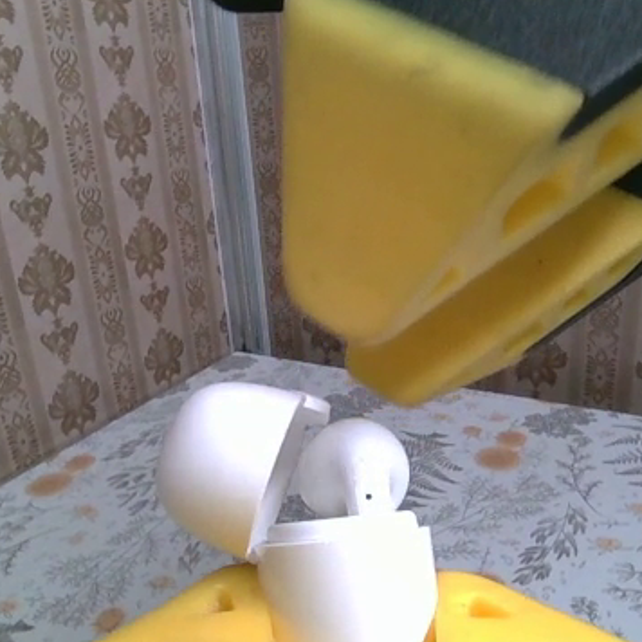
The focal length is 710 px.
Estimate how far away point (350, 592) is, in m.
0.073
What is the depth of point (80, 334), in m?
0.753
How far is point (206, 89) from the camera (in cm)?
86.1
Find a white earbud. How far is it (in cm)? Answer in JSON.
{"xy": [356, 464], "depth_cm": 9.0}
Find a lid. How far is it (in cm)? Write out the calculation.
Location: (231, 449)
Edge pixels: (191, 532), (268, 387)
Span in pixels = sqrt((268 - 191)^2 + (532 - 387)^2) = 164 px
Physical span ≈ 1.9 cm
Distance = focal length * physical span / span in pixels = 710 * 1.9 / 164 = 8.2 cm
